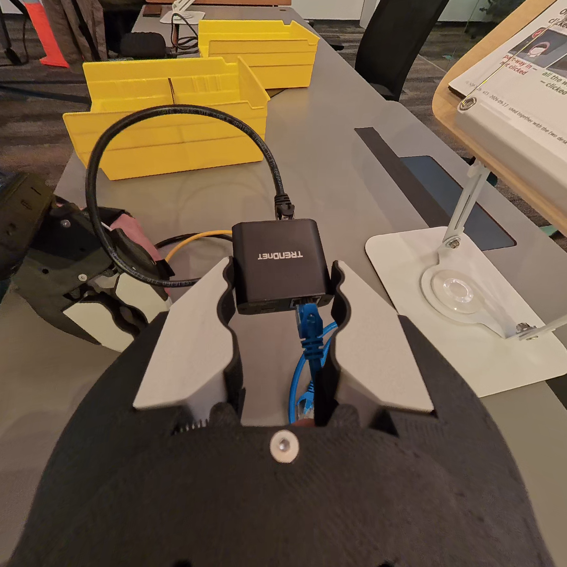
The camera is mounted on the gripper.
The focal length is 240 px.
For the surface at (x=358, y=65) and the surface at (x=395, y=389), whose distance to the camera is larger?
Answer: The surface at (x=358, y=65), I'd say.
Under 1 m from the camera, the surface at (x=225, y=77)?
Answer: Yes
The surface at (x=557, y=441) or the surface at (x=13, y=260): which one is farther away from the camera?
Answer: The surface at (x=557, y=441) is further.
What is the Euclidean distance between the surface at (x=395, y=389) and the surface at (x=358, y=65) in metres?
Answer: approx 1.564 m
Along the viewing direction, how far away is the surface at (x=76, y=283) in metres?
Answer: I'd estimate 0.191 m.
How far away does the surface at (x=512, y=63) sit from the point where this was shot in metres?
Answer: The camera is 0.200 m from the surface at (x=512, y=63).
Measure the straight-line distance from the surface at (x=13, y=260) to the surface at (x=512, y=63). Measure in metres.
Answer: roughly 0.378 m
